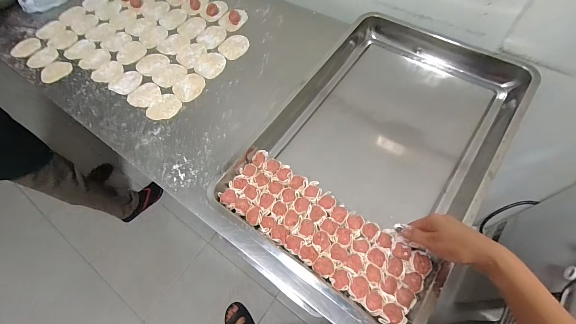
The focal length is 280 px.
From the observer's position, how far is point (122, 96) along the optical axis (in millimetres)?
674

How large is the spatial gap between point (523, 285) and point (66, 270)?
1799 mm

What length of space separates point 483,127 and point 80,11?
109.2cm

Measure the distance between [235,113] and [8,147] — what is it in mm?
848

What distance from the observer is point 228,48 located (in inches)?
28.66

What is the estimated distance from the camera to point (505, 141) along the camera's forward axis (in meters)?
0.480

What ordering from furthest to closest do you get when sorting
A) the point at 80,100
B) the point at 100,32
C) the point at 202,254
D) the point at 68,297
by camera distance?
the point at 68,297 → the point at 202,254 → the point at 100,32 → the point at 80,100

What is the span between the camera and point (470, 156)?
0.528 m

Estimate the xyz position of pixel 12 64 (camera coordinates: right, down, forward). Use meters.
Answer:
(-0.713, -0.253, 0.730)

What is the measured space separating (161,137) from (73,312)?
4.678 ft

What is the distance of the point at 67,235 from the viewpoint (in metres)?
1.365

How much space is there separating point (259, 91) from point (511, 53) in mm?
536

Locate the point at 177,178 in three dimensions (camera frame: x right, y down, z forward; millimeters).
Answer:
(-220, 34, 563)

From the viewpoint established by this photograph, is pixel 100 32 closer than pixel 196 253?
Yes

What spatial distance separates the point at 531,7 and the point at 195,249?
4.438ft

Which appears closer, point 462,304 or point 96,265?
point 462,304

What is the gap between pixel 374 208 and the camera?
1.670 ft

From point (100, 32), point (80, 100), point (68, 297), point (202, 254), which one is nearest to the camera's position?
point (80, 100)

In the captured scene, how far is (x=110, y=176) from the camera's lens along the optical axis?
1.332m

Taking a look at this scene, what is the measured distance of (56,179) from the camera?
3.393ft

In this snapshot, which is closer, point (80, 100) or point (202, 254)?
point (80, 100)

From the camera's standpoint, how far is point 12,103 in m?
1.279

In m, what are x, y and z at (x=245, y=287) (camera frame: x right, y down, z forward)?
(-0.176, 0.524, 1.181)
